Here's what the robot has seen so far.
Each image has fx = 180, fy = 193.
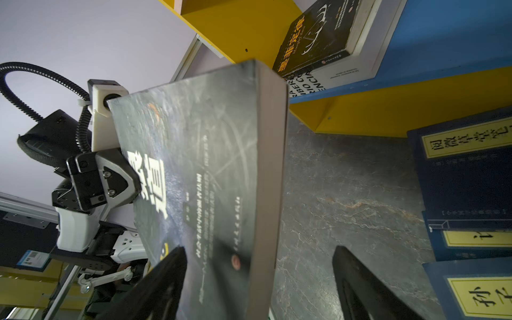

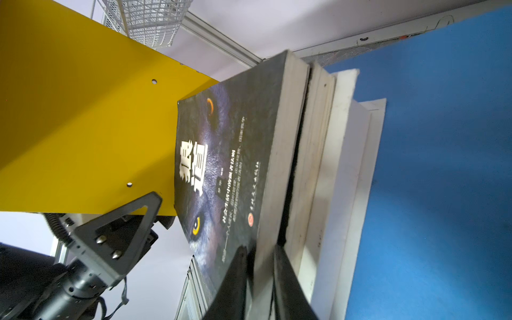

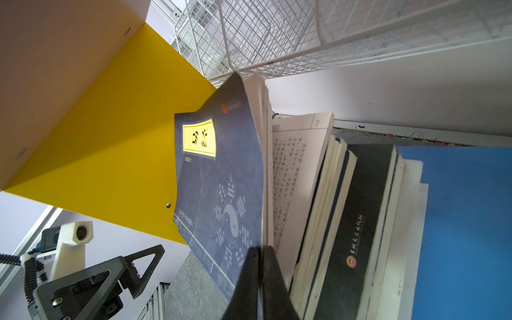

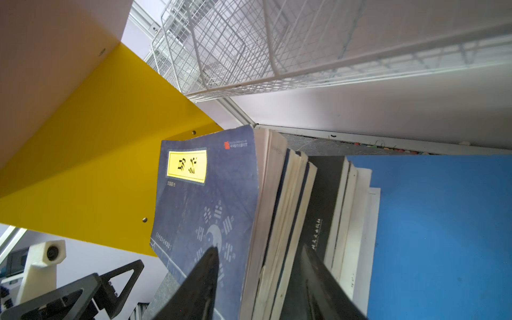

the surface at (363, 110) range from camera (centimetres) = 35.7
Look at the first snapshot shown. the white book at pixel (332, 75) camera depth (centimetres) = 27.6
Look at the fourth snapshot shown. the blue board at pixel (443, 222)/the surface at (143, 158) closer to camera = blue board at pixel (443, 222)
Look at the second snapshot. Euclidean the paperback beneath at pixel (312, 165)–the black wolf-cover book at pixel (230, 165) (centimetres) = 5.4
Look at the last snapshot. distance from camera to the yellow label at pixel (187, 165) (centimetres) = 18.7
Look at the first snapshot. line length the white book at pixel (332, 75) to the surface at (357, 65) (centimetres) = 4.2
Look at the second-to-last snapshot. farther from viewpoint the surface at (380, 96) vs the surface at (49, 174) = surface at (380, 96)
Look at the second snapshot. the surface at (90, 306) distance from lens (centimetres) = 23.8
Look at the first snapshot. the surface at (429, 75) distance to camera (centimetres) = 19.3
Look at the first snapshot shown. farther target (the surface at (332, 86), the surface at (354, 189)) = surface at (354, 189)
